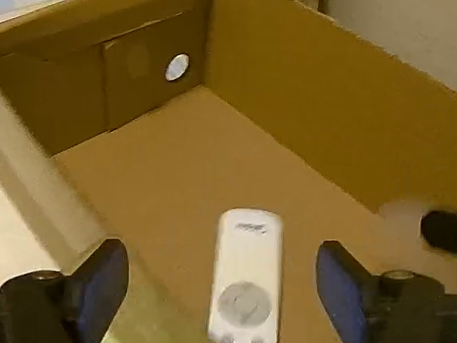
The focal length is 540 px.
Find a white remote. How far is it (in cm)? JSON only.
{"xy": [247, 255], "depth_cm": 34.6}
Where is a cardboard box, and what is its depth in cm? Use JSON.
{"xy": [288, 115], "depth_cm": 43.3}
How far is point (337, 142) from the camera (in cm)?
40.3
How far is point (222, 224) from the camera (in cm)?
36.8
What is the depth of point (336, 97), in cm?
38.4
